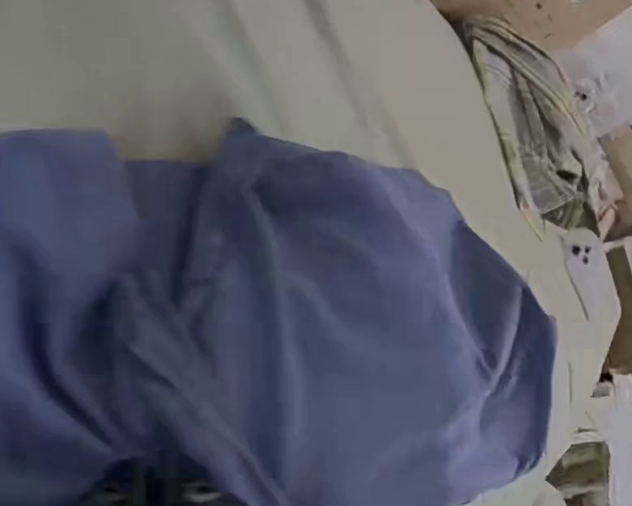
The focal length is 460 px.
### Taking the point at (296, 89) as the reference, how far behind it is the point at (296, 23) in depth? [cm] Digits only.
3.7

### I wonder if the point at (494, 191) is further away from the camera than the point at (169, 104). Yes or no?
yes

### What distance separates the point at (5, 65) from the camera? [cm] Digits only.
12.8

### What is the depth value of the point at (214, 40)? [cm] Digits only.
21.5

### Compute the depth of the point at (536, 117) in camera coordinates. [cm] Digits only.
62.7

### Report the point-to-point distance between the point at (5, 65) and the point at (214, 40). [cm] Digits only.
11.2

### What is the direct line distance between the point at (296, 89) and the point at (494, 191)? [cm] Digits only.
27.6

